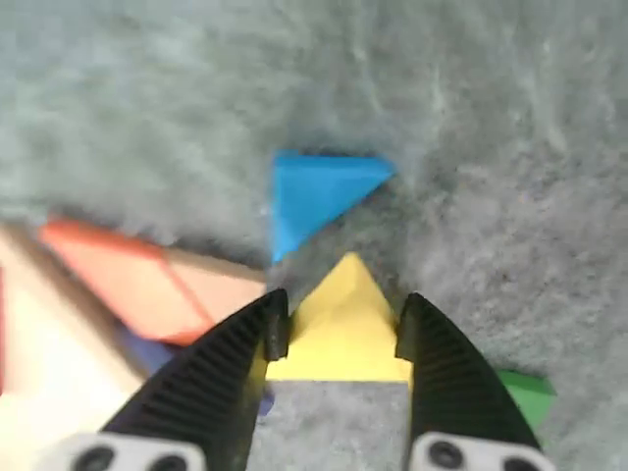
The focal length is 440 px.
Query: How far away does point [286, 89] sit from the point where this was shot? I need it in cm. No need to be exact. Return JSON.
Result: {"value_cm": 12}
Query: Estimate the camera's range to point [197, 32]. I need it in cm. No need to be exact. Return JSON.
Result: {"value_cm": 12}
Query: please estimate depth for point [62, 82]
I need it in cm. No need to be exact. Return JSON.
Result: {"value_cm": 12}
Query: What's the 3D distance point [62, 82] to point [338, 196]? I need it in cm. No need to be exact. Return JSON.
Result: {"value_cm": 8}
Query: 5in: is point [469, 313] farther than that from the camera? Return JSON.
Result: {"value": true}
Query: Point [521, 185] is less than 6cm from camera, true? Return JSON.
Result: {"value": false}
